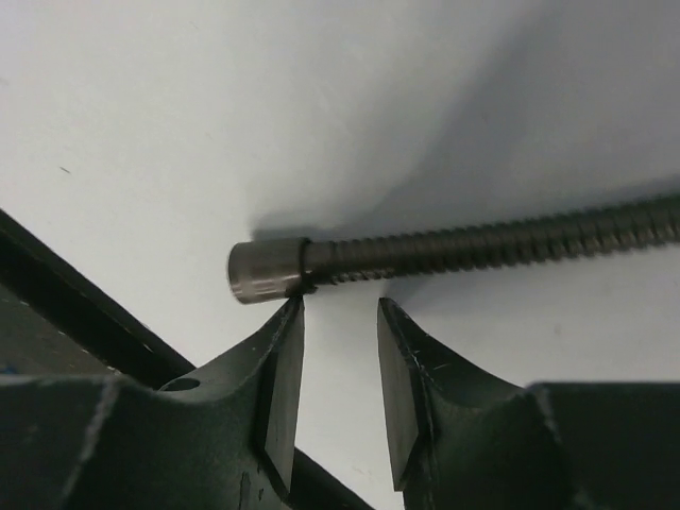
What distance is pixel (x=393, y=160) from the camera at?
Close to 12.9 centimetres.
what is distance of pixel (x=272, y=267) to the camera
The depth is 13.7 centimetres.
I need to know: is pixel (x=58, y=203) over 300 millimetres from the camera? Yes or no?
No.
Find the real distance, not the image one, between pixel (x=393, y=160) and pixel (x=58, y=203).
approx 14.2 centimetres
